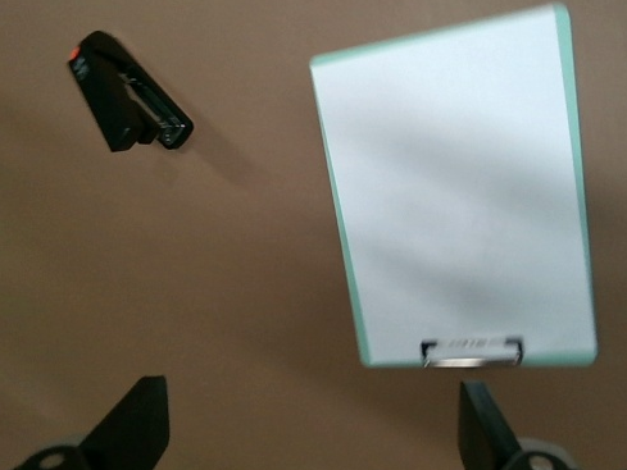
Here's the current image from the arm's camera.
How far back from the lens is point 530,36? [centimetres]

Close to 38.3 cm.

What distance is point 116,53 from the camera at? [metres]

Roughly 0.497 m.

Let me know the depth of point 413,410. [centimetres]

Approximately 50.9 cm.

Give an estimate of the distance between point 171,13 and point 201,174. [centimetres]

Somewhere around 16.1 cm.

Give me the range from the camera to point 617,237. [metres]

Point 617,237 sits about 0.399 m away.

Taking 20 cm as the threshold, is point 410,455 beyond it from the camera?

Yes.

